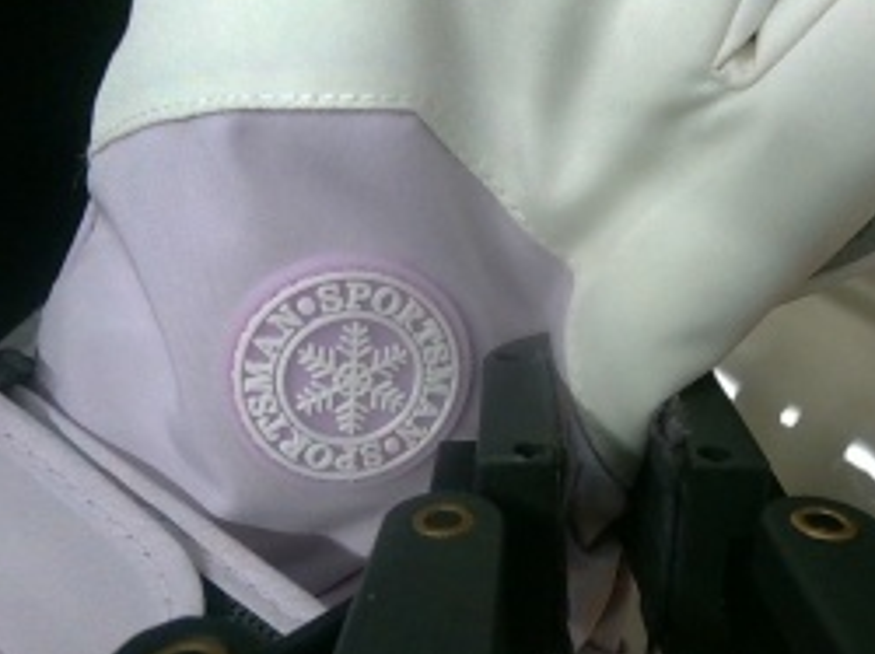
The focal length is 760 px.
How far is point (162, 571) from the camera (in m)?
0.082
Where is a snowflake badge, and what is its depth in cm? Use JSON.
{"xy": [348, 368], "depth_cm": 8.5}
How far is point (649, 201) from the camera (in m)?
0.086
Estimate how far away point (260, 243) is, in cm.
8.2
